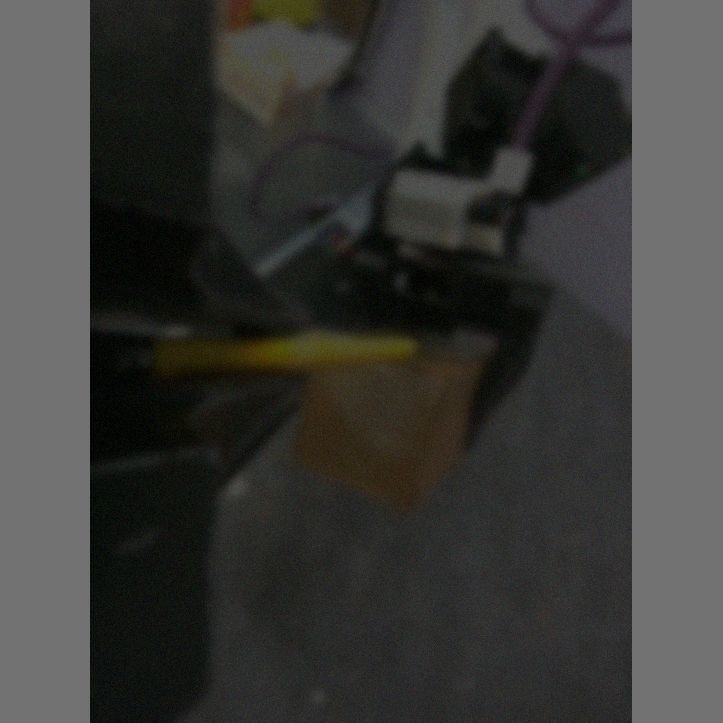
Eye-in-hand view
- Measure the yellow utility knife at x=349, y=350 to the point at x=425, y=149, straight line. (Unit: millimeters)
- about 357 millimeters
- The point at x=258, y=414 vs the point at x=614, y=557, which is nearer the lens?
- the point at x=258, y=414
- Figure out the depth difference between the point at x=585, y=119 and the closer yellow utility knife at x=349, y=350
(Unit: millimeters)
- about 106 millimeters
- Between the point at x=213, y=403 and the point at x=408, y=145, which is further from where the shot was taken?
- the point at x=408, y=145
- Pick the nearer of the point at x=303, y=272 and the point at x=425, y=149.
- the point at x=425, y=149
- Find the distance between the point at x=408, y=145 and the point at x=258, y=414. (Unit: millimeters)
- about 411 millimeters
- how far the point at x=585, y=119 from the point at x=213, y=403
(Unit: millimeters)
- about 265 millimeters
